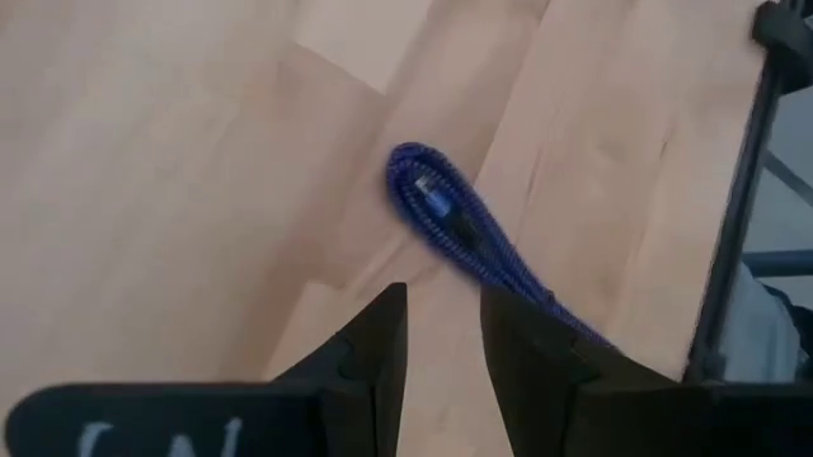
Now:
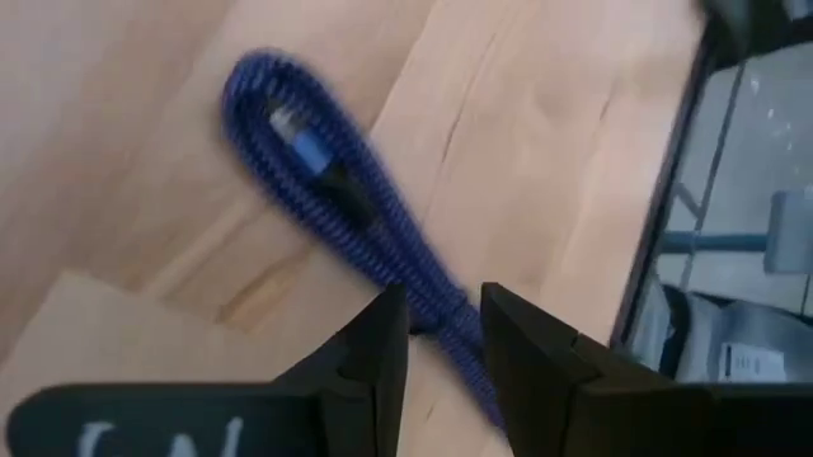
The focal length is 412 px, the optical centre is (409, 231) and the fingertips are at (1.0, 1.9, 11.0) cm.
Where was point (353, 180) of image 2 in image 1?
[466, 217]
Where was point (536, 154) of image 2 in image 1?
[603, 188]
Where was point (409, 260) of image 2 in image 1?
[508, 270]
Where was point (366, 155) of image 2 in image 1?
[474, 200]
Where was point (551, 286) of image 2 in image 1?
[626, 296]
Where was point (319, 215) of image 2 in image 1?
[446, 241]
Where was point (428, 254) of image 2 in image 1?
[521, 266]
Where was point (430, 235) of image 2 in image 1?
[522, 252]
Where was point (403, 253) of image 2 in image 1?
[503, 264]
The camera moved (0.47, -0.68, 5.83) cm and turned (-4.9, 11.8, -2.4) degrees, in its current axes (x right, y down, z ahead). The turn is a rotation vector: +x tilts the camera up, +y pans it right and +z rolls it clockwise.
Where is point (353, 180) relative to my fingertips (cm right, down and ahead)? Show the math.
Match in image 1: (466, 217)
Lens distortion: small
Without the rotation = (466, 217) rotated by (4.9, -11.8, 2.4) degrees = (382, 182)
Shift in x = 382 − 353 = 29 px
Pixels from centre = 382 − 409 = -27 px
Depth = (focal length × move right − pixels from centre × move ahead) / shift = (412 × 0.47 − (-27) × 5.83) / 29 = (193.64 − (-157.41)) / 29 = 351.05 / 29 = 12.1 cm
Right of the camera = (x − centre x) × depth / focal length = (353 − 409) × 12.1 / 412 = -1.6 cm
Down from the camera = (y − centre y) × depth / focal length = (180 − 231) × 12.1 / 412 = -1.5 cm
From the fingertips = (right, down, depth) − fingertips = (-1.6, -1.5, 12.1) − (1.0, 1.9, 11.0) = (-2.6, -3.4, 1.1) cm
Is that point where the fingertips would close? no
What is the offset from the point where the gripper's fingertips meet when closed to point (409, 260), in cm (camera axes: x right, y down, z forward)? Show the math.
Match in image 1: (508, 270)
Lens distortion: small
Without the rotation = (508, 270) rotated by (4.9, -11.8, 2.4) degrees = (420, 236)
Shift in y = 236 − 260 = -24 px
Pixels from centre = 236 − 231 = 5 px
Depth = (focal length × move down − pixels from centre × move ahead) / shift = (412 × (-0.68) − 5 × 5.83) / (-24) = (-280.16 − 29.15) / (-24) = -309.31 / (-24) = 12.9 cm
Right of the camera = (x − centre x) × depth / focal length = (409 − 409) × 12.9 / 412 = 0.0 cm
Down from the camera = (y − centre y) × depth / focal length = (260 − 231) × 12.9 / 412 = 0.9 cm
From the fingertips = (right, down, depth) − fingertips = (0.0, 0.9, 12.9) − (1.0, 1.9, 11.0) = (-1.0, -1.0, 1.9) cm
Is that point where the fingertips would close? no
